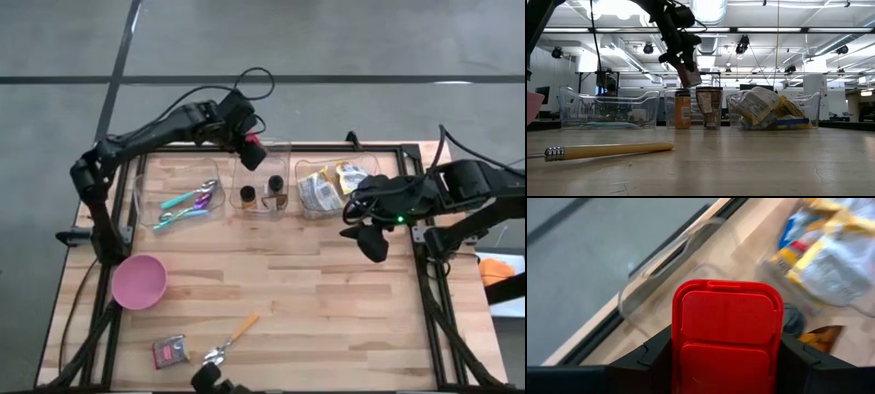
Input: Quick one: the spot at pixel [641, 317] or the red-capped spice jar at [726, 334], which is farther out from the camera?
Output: spot at pixel [641, 317]
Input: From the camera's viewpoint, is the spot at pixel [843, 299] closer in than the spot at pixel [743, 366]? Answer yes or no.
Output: no
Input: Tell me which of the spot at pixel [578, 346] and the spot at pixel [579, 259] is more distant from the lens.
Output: spot at pixel [579, 259]
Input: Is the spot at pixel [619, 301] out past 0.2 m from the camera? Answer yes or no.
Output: yes
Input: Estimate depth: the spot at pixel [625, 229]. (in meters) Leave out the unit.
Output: 1.250
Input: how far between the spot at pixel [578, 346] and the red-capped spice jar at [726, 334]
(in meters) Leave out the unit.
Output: 0.290
